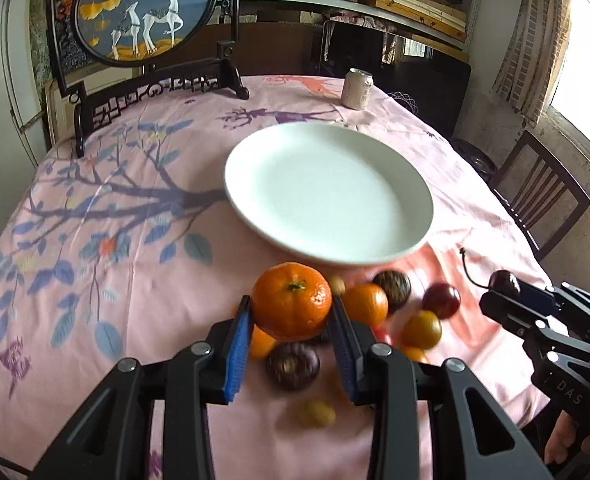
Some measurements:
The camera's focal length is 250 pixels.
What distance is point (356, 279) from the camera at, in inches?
Roughly 9.4 inches
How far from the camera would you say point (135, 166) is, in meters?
Roughly 0.312 meters
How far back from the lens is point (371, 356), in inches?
Roughly 2.8 inches
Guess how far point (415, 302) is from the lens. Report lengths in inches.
Roughly 8.9 inches
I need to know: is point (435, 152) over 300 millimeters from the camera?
Yes
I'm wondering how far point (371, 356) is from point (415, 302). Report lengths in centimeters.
Roughly 18.5 centimeters
